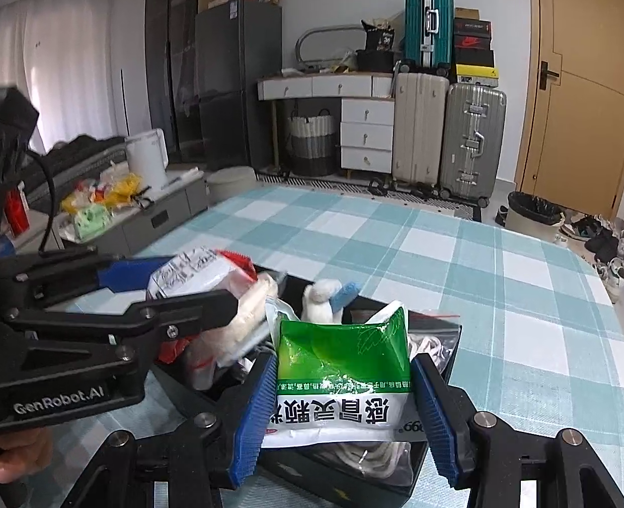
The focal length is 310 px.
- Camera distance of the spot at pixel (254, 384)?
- 0.3 ft or so.
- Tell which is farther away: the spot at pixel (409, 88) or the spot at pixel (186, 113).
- I'd go with the spot at pixel (186, 113).
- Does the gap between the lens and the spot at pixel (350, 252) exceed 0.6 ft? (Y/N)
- Y
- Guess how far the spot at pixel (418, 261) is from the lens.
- Roughly 1.3 ft.
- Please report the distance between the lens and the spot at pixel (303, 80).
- 6.0 ft.
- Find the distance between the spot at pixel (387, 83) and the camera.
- Depth: 5.4 ft.
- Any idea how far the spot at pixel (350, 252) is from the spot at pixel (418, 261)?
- Somewhere around 0.3 ft.
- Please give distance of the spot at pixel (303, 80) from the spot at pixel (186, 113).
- About 3.9 ft.
